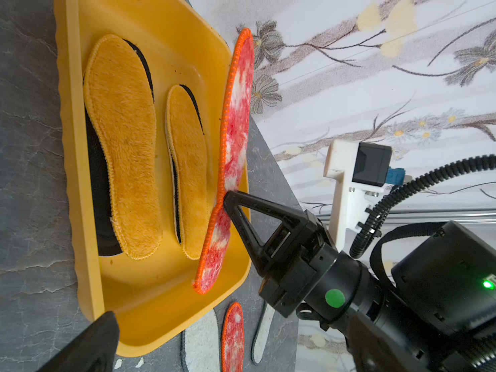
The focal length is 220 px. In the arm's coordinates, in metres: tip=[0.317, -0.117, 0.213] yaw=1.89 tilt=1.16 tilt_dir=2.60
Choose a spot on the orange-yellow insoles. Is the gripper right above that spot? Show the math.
Orange-yellow insoles: pixel (125, 145)
Where the gripper would land: (38, 282)
Offset right in the image ≈ 0.044 m
Offset up in the image ≈ 0.124 m
Image right, in the arm's axes = (cos(yaw), sin(yaw)) = (cos(1.89), sin(1.89)) = (-0.314, 0.949)
Image up, in the arm's axes = (-sin(yaw), cos(yaw)) = (-0.949, -0.314)
Move = offset right * image right + offset up * image up = 0.044 * (-0.314, 0.949) + 0.124 * (-0.949, -0.314) = (-0.131, 0.003) m
Target = tip + move = (0.317, -0.117) + (-0.131, 0.003) = (0.186, -0.114) m
Distance to move = sqrt((-0.131)^2 + 0.003^2) = 0.131 m
Lined up (within 0.02 m)? 0.131 >= 0.02, so no
